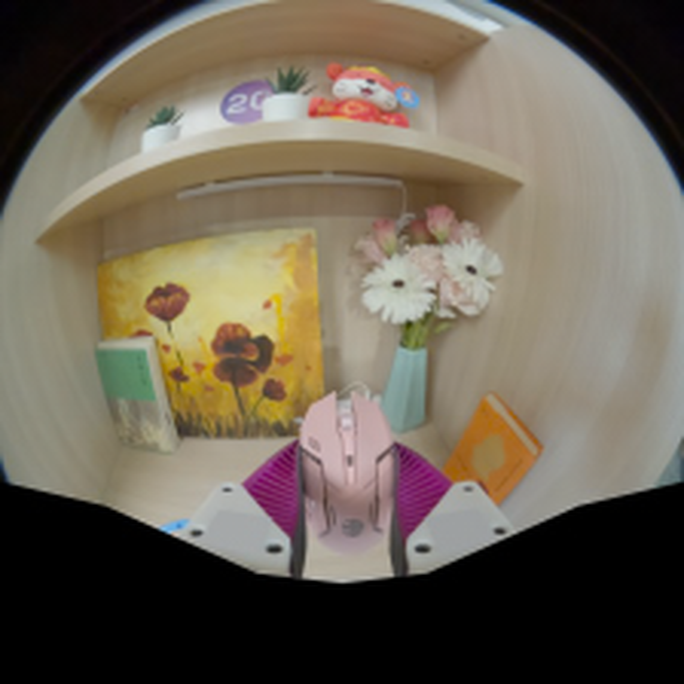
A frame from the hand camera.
Depth to the point at (169, 358), please. Tell me briefly.
Estimated at 44.1 cm.

Is the point at (508, 154) or the point at (154, 233) the nearer one? Answer in a sentence.
The point at (508, 154) is nearer the lens.

Please determine how far apart the point at (398, 425) and the point at (154, 233) are. Tell me briefly.
Roughly 62.4 cm in a straight line.

For this image, determine the depth of the point at (276, 432). Tell me briefly.
Maybe 50.9 cm.

